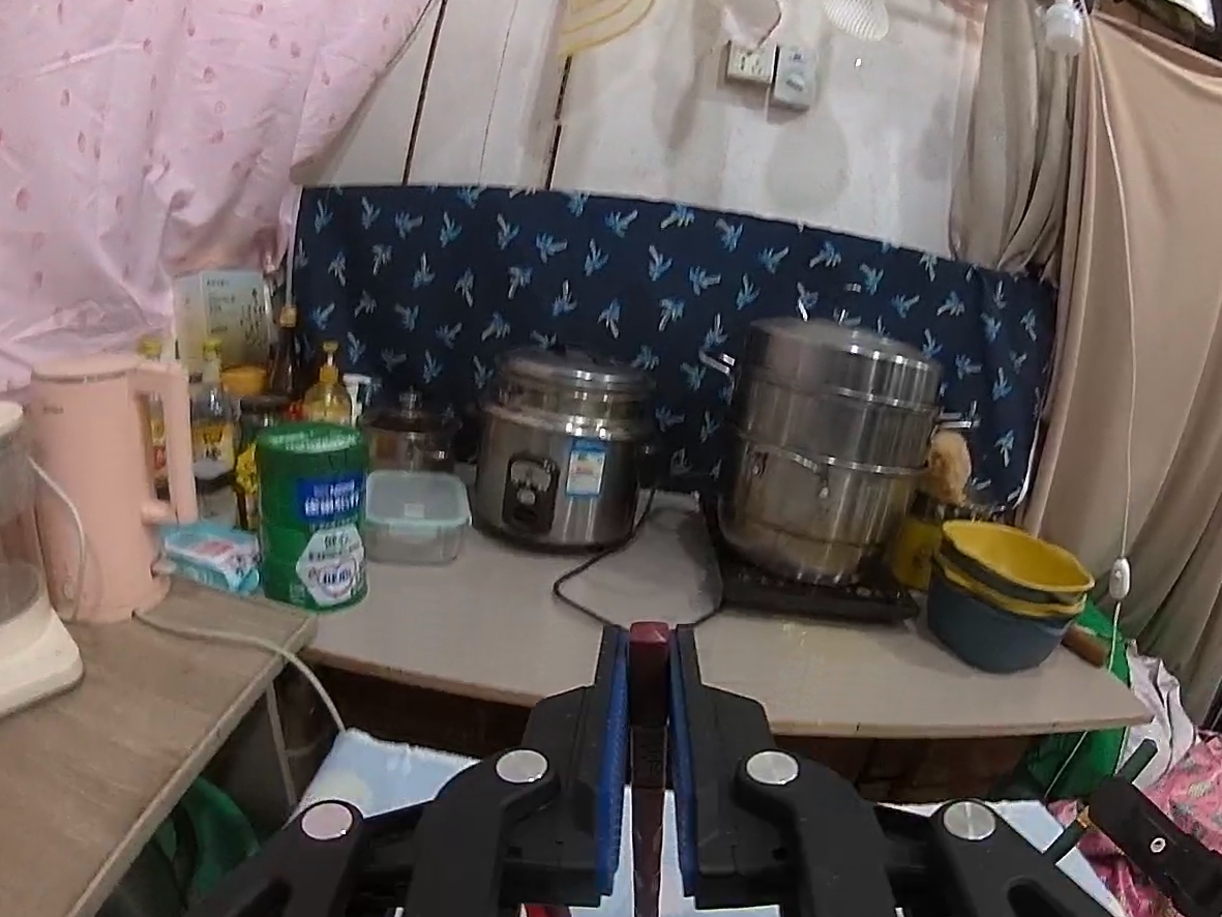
the steel steamer pot at (832, 418) measured width: 26.6 centimetres.
the steel steamer pot at (832, 418) distance from viewpoint: 73.3 centimetres.
